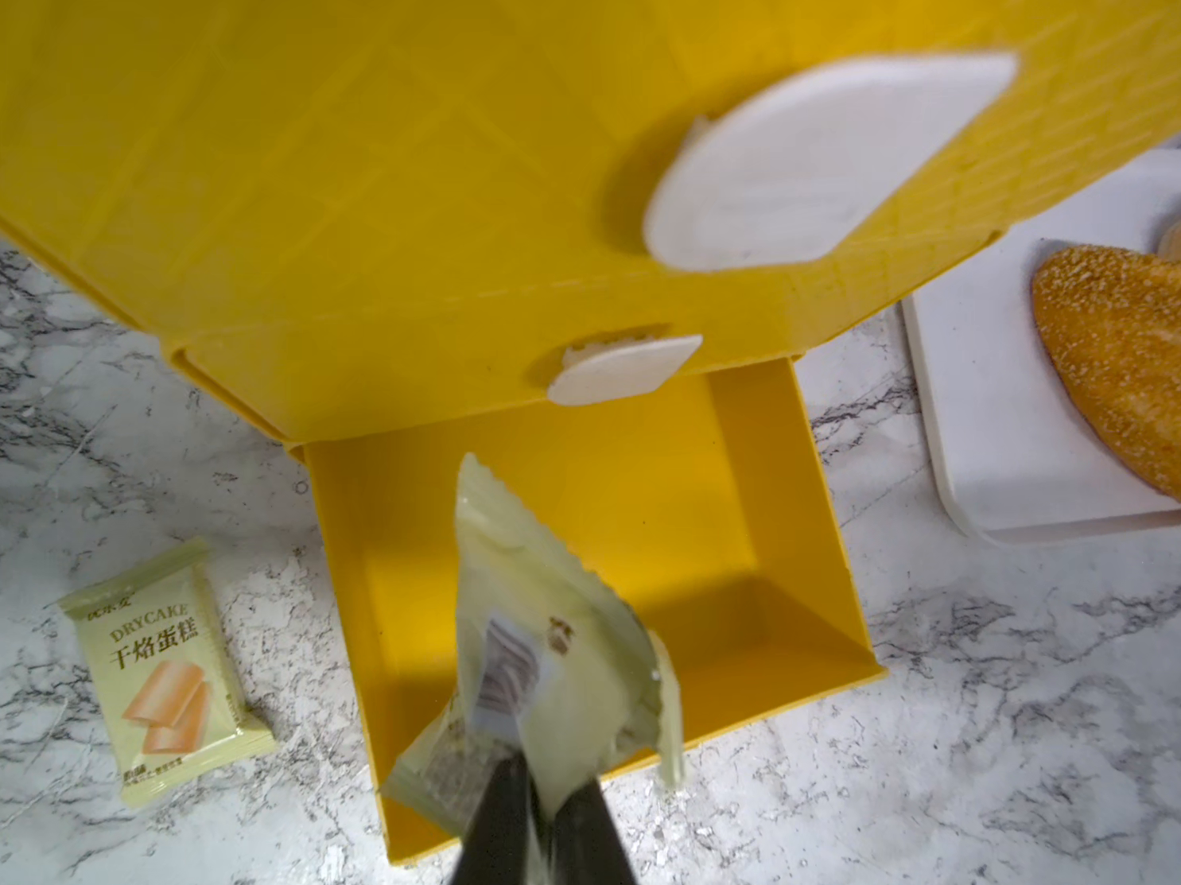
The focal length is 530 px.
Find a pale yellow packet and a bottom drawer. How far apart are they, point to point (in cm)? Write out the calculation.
Pale yellow packet: at (184, 727), depth: about 19.8 cm
Bottom drawer: at (677, 485), depth: about 25.5 cm
Gap in the image plane: about 21.6 cm
Depth gap = 25.5 - 19.8 = 5.7 cm
Straight-line distance = sqrt(gap in the image plane^2 + depth gap^2) = sqrt(21.6^2 + 5.7^2) = 22.3 cm
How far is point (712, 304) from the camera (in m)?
0.120
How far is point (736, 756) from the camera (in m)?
0.245
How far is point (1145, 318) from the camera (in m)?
0.271
